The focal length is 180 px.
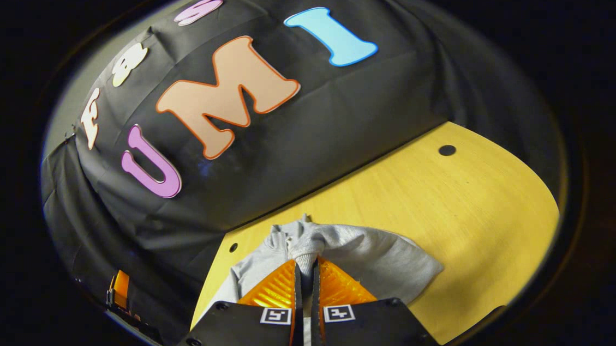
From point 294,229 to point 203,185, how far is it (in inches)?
15.15

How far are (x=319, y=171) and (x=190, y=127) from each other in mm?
468

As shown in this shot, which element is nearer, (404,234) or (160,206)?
(404,234)

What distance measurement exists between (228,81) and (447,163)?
0.678 meters

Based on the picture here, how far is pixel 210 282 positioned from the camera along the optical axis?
1.632 ft

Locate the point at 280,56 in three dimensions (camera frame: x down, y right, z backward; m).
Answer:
(-0.403, -0.078, -0.417)

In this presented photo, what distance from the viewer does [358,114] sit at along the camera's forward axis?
0.488 meters

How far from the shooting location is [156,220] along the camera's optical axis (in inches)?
21.15

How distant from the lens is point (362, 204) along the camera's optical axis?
1.498 feet

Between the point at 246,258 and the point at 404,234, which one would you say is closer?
the point at 404,234

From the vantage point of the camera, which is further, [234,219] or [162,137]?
[234,219]

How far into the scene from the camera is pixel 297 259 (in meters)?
0.119

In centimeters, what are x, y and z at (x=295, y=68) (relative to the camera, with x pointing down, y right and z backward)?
(-35.5, -3.2, -43.7)

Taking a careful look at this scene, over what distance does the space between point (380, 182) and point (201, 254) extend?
895 mm

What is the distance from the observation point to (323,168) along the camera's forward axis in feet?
1.885

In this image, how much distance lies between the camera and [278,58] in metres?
0.418

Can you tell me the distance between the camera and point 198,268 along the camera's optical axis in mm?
694

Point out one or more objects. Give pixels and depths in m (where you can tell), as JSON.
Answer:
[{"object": "black cloth wall", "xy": [335, 120], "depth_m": 0.501}, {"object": "garment", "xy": [380, 261]}]
